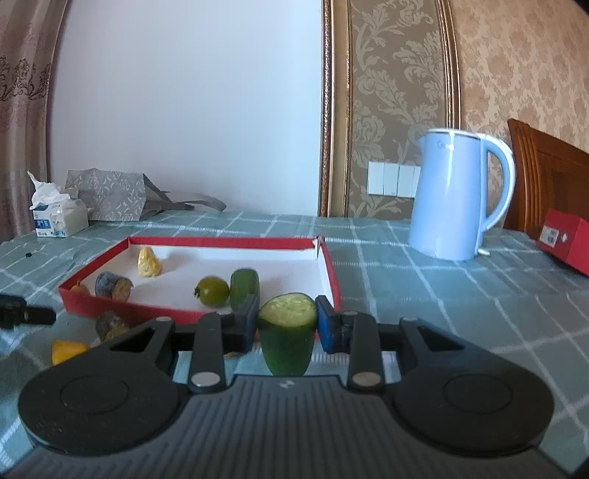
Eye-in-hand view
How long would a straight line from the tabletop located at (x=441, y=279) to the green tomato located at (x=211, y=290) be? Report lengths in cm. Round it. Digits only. 32
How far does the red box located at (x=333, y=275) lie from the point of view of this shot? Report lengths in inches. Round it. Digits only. 12
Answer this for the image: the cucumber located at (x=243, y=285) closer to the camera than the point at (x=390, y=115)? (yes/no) Yes.
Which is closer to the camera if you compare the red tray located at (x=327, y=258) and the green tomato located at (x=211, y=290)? green tomato
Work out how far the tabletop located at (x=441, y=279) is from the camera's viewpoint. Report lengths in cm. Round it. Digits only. 36
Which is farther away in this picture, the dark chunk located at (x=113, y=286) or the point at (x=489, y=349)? dark chunk located at (x=113, y=286)
